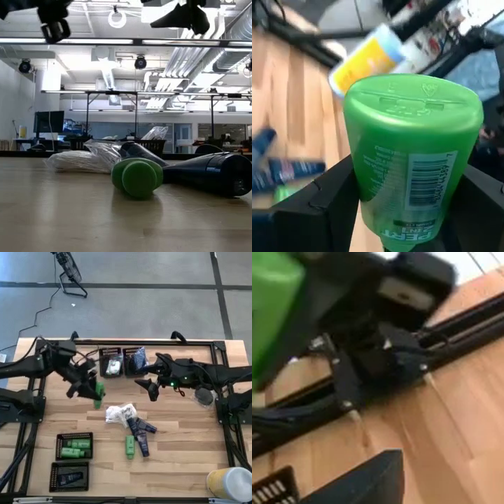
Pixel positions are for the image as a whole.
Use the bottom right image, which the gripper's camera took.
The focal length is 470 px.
What distance separates the spot at pixel (494, 491) from the camera? (Unit: cm) around 44.6 cm
How far apart are the spot at pixel (412, 404) and the spot at pixel (452, 454) in real space, point to point? (Unit: cm) around 11.1 cm
Is the gap between the camera and the spot at pixel (452, 454) smaller than 40 cm? Write 1 for yes and 0 for no. 0
Need depth of the spot at pixel (393, 264) from the camera. (Unit: cm) around 24.4 cm
Depth of the spot at pixel (475, 432) from the viewer? (Unit: cm) around 51.5 cm
